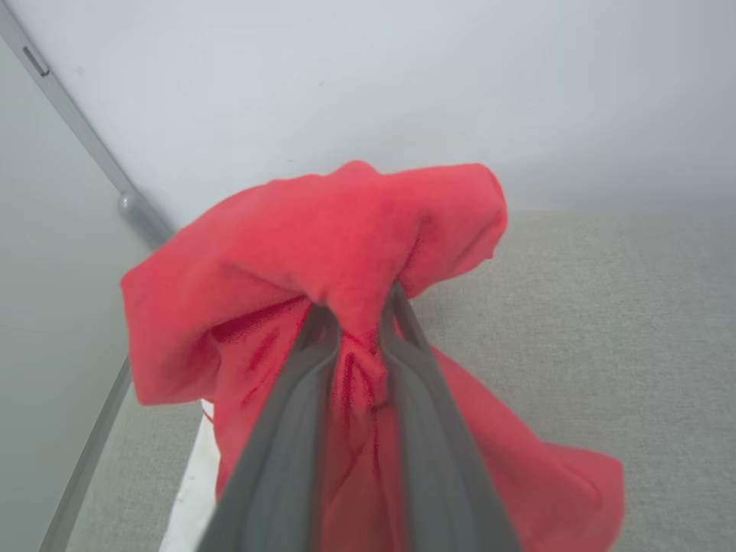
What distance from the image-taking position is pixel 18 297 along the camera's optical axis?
0.41 metres

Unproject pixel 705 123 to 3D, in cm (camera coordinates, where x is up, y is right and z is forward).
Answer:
(17.7, 39.2, 40.3)

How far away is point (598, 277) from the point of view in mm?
285

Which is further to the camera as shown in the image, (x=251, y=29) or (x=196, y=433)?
(x=251, y=29)

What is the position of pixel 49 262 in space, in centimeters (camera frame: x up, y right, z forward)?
(1.6, -38.0, 44.2)

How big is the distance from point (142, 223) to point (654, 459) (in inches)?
26.50

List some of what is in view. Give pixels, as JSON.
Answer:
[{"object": "garment", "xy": [318, 253]}]

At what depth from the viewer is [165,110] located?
1.591 feet

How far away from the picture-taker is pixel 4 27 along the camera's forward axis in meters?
0.36

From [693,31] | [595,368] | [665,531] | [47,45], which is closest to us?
[665,531]

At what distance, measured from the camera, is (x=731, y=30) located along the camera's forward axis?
32.6 centimetres

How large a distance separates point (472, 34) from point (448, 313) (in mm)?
298

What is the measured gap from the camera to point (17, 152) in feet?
1.27

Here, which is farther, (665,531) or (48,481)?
(48,481)

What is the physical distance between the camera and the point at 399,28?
378 millimetres

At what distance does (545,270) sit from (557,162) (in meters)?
0.26

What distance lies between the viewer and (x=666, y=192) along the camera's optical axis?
0.49m

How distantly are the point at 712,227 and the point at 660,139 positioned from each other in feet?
0.56
